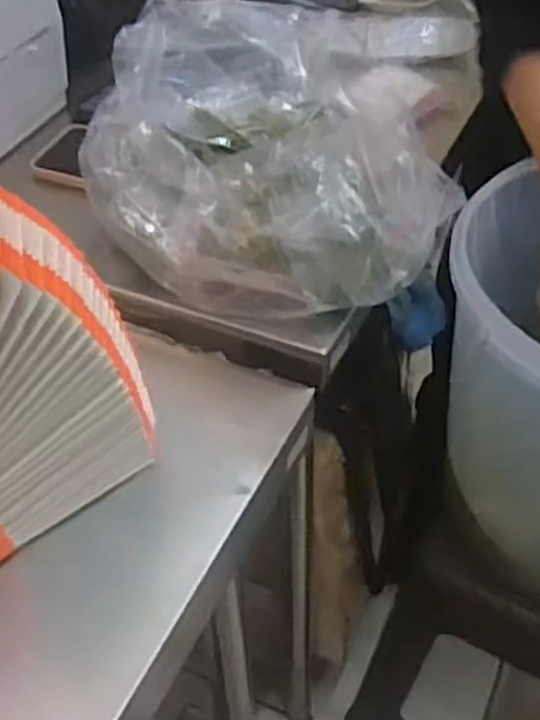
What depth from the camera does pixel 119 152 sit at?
0.670 metres

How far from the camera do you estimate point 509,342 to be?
1.993 ft

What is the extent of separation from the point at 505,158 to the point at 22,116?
451 mm

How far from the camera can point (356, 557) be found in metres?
0.985

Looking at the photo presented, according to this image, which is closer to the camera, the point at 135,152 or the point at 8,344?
the point at 8,344

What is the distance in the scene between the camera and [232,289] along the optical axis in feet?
2.035

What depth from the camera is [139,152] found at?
25.97 inches

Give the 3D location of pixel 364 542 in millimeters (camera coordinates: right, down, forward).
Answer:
(118, 231, 986)

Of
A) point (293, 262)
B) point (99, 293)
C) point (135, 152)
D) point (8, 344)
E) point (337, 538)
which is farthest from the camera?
point (337, 538)

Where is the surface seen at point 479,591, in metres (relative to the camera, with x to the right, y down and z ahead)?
(0.221, 0.247, 0.828)

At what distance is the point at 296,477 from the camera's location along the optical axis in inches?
30.87

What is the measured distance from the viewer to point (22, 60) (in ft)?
2.527

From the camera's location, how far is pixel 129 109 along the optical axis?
66.7 centimetres

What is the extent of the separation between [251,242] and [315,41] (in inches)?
8.63

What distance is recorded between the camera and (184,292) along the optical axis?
63.5 centimetres

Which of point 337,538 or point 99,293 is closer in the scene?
point 99,293

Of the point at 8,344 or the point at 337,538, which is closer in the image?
the point at 8,344

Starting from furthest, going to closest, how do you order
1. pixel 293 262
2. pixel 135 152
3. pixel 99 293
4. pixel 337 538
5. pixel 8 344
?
pixel 337 538, pixel 135 152, pixel 293 262, pixel 99 293, pixel 8 344

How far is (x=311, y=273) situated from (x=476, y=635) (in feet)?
1.597

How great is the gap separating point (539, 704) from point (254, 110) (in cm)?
94.1

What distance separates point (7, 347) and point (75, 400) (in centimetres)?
6.2

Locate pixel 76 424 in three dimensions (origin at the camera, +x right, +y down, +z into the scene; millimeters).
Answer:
(-113, 40, 472)

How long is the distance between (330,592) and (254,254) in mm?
526
